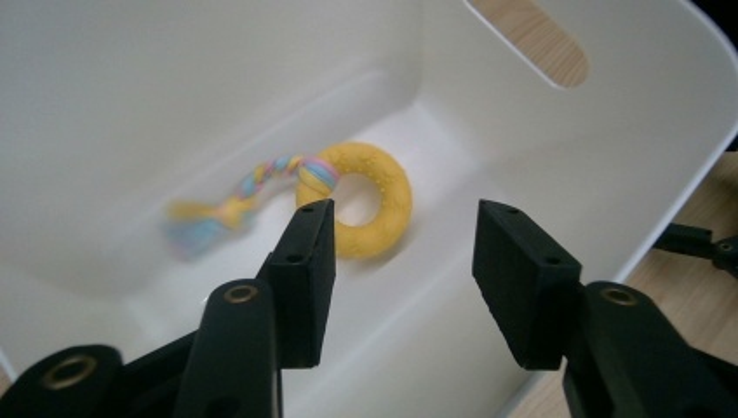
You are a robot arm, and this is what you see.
Tell me the distance between the camera and the white bin seen at x=176, y=89. No need to be exact.
0.19 m

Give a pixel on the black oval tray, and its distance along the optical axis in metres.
black oval tray not visible

